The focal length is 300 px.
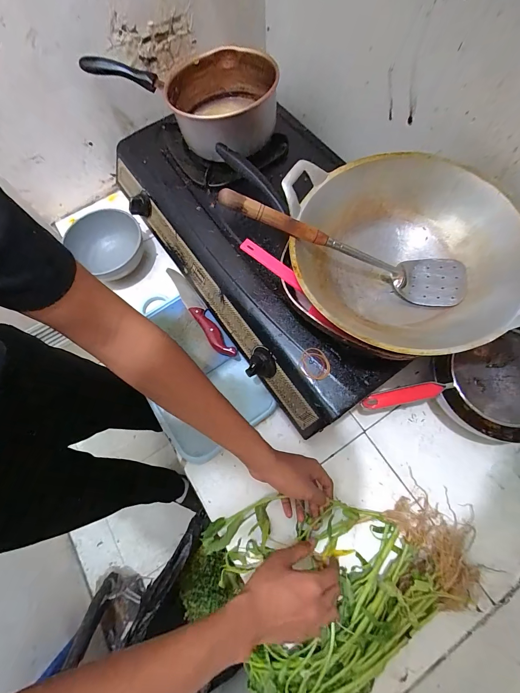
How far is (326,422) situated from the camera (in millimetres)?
442

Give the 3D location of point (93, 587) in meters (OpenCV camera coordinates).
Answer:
(-0.633, 0.914, 1.125)

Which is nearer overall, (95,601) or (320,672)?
(320,672)

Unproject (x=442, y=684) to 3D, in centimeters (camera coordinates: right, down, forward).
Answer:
(24.1, 44.7, 39.2)

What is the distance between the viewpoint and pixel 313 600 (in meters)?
0.36

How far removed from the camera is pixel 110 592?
1.07 metres

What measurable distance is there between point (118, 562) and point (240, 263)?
4.216 feet

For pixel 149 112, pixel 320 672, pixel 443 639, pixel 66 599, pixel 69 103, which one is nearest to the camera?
pixel 320 672

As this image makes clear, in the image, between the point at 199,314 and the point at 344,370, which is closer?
the point at 344,370

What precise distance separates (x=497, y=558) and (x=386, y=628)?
0.675ft

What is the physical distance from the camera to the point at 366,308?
430 mm

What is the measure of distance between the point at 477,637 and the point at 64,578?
121.3 centimetres

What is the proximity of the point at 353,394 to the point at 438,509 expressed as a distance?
247 millimetres

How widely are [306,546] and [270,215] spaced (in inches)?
17.92

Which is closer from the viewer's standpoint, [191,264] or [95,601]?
[191,264]

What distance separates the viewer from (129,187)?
24.64 inches

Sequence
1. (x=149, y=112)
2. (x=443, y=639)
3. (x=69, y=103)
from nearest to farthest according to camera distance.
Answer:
(x=443, y=639), (x=69, y=103), (x=149, y=112)

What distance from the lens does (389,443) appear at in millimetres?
520

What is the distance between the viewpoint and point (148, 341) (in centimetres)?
32.5

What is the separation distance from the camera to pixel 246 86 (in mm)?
560

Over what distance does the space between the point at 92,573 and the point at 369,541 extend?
1192mm

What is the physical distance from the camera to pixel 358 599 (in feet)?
1.40

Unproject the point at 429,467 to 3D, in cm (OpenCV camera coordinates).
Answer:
(28.9, 20.5, 50.4)
